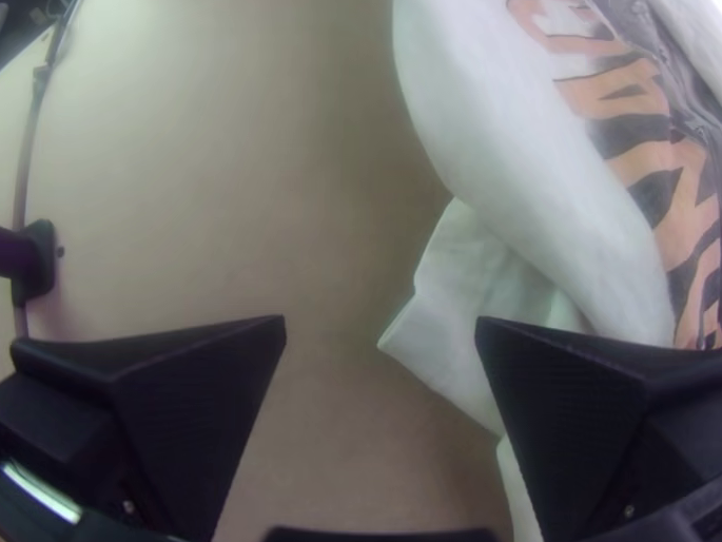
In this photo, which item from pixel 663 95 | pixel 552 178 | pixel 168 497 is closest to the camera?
pixel 168 497

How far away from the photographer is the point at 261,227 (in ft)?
0.519

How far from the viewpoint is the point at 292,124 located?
0.165 m

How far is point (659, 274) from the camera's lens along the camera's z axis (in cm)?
9.8

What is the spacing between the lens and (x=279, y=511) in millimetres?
138

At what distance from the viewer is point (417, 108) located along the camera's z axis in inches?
4.54

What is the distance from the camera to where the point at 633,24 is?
16.1cm

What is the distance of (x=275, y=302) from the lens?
15.3 cm

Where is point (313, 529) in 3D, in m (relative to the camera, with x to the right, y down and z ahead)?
(-0.024, 0.122, 0.137)

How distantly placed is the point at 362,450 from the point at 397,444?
1.5 cm

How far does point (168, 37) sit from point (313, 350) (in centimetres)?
21.8

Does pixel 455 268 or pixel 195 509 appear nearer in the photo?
pixel 195 509

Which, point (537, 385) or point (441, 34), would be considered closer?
point (537, 385)

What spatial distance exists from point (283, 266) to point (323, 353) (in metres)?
0.041

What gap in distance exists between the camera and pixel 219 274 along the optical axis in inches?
6.12

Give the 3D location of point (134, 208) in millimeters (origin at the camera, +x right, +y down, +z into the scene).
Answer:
(-120, -29, 162)

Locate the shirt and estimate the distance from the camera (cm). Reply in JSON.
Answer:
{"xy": [451, 318], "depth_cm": 13.1}

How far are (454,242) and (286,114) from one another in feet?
0.343
